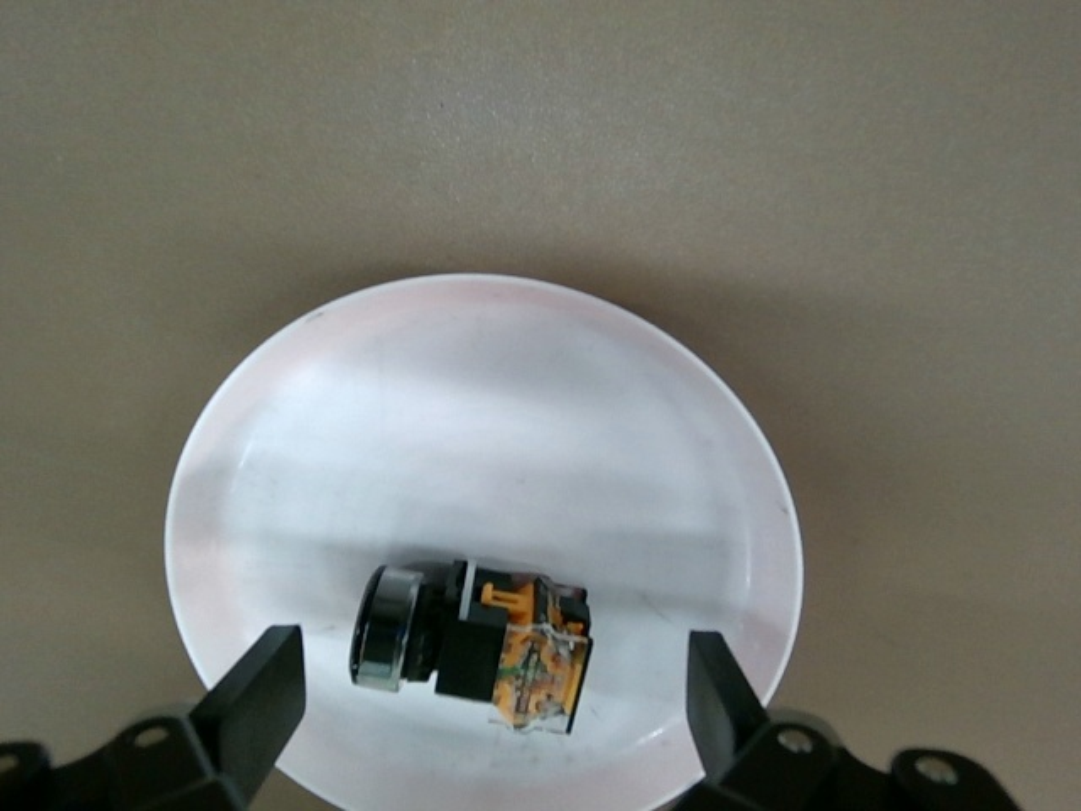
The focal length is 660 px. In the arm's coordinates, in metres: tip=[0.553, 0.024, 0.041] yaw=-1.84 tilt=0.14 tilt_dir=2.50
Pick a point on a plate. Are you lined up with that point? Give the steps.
Plate: pixel (509, 421)
Going straight down, the gripper lands at: (511, 588)
Error right in the picture ≈ 0.000 m
Error up in the picture ≈ 0.047 m
Picture right, in the arm's axes = (cos(yaw), sin(yaw)) = (cos(-1.84), sin(-1.84)) = (-0.266, -0.964)
Picture up, in the arm's axes = (-sin(yaw), cos(yaw)) = (0.964, -0.266)
Move = error right · picture right + error up · picture up = 0.000 · (-0.266, -0.964) + 0.047 · (0.964, -0.266) = (0.045, -0.013) m
Goal = tip + move = (0.553, 0.024) + (0.045, -0.013) = (0.598, 0.011) m
Length of the move = √(0.045² + (-0.013)²) = 0.047 m
Lined up (within 0.02 m)? 0.047 ≥ 0.02, so no
